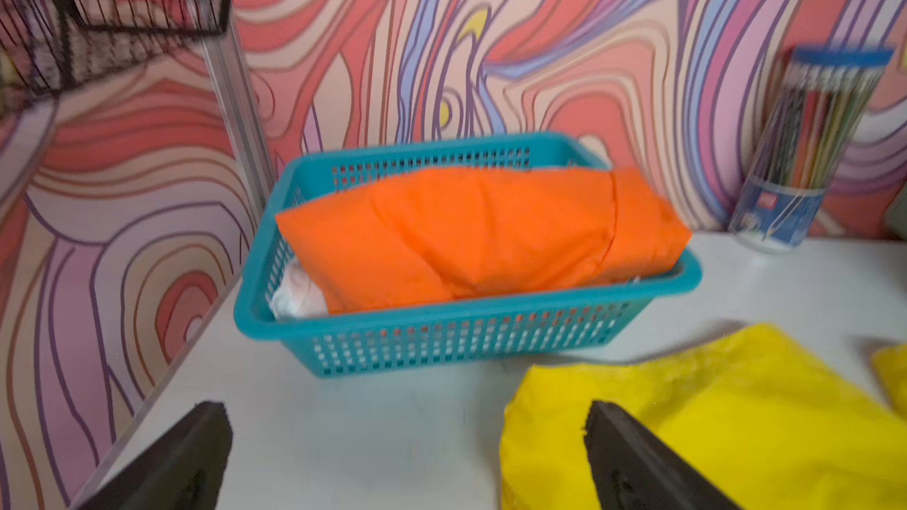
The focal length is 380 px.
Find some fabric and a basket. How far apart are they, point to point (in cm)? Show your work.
Fabric: pixel (453, 232), depth ≈ 31.2 cm
Basket: pixel (563, 319), depth ≈ 30.9 cm
Gap across the image ≈ 11.1 cm
Depth gap = 31.2 - 30.9 = 0.3 cm
Distance = sqrt(gap across the image^2 + depth gap^2) = sqrt(11.1^2 + 0.3^2) = 11.1 cm
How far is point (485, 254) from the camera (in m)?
0.311
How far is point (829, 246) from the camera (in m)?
0.443
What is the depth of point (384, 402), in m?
0.332
